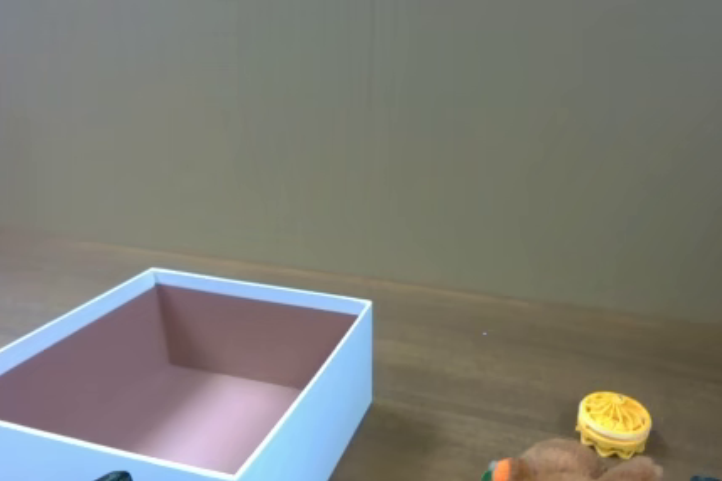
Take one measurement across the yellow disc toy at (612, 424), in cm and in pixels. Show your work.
Physical size: about 4.8 cm
Opposite edges: (578, 416), (648, 433)
Size in the image = sqrt((648 - 578)^2 + (433 - 416)^2) = 72 px
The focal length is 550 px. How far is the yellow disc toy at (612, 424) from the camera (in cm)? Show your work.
Depth = focal length * physical size / size in the image = 550 * 4.8 / 72 = 36.7 cm
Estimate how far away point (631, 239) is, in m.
0.577
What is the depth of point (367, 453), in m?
0.386
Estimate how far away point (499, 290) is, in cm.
63.8
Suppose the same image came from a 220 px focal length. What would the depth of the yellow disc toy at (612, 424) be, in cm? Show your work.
Depth = focal length * physical size / size in the image = 220 * 4.8 / 72 = 14.7 cm
